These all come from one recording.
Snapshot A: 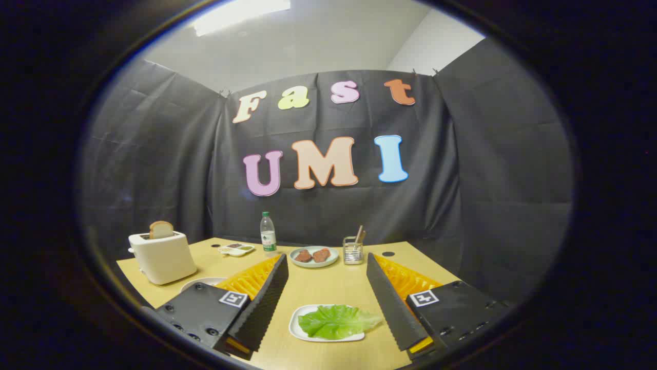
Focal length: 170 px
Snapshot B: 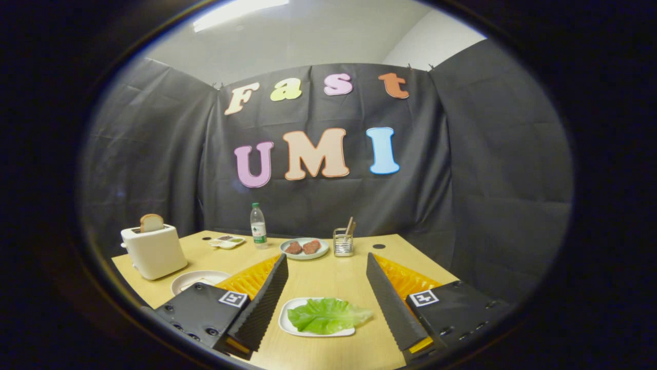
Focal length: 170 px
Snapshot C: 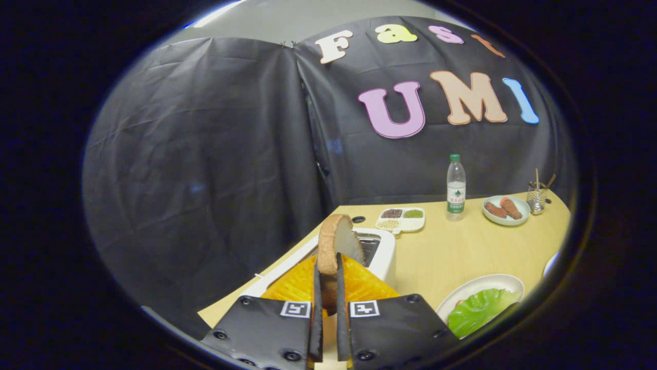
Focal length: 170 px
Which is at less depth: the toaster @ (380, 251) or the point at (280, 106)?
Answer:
The toaster @ (380, 251) is closer.
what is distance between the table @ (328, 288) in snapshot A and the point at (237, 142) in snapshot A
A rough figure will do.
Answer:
124 cm or so.
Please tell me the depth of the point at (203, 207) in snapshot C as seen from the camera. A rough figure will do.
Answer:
The depth is 45 cm.
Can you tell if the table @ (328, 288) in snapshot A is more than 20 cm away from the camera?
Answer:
Yes.
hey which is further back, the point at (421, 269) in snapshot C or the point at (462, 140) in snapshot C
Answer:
The point at (462, 140) in snapshot C, by depth.
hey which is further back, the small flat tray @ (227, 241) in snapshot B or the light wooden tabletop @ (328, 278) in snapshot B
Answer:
The more distant is the small flat tray.
